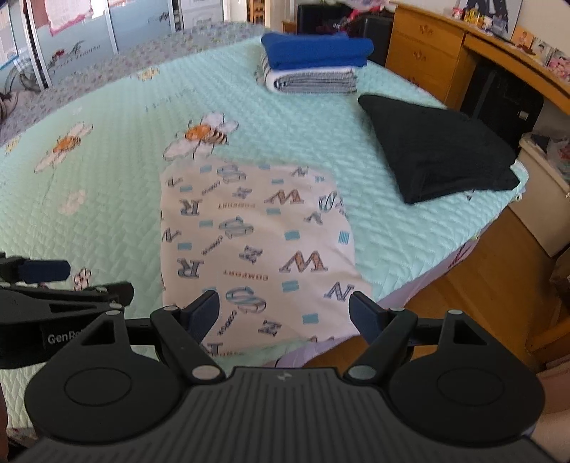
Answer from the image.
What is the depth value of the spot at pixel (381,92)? Approximately 496 millimeters.
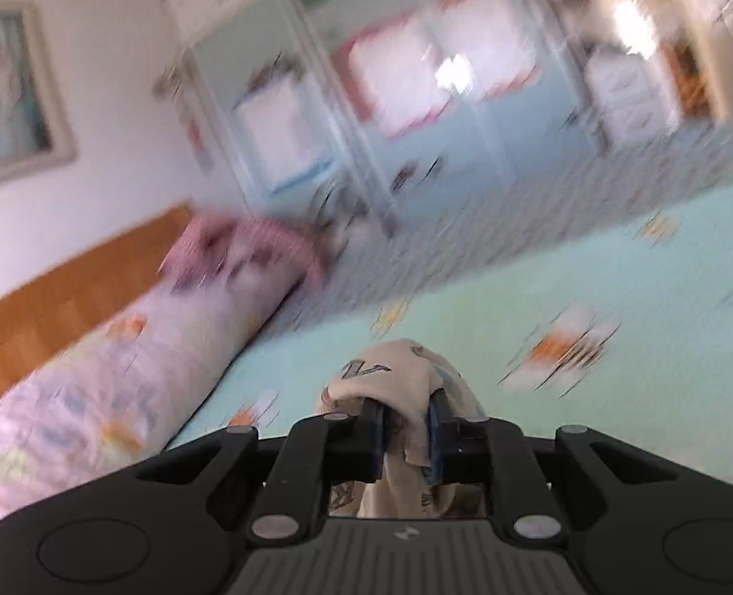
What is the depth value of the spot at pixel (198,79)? Approximately 2376 millimeters.
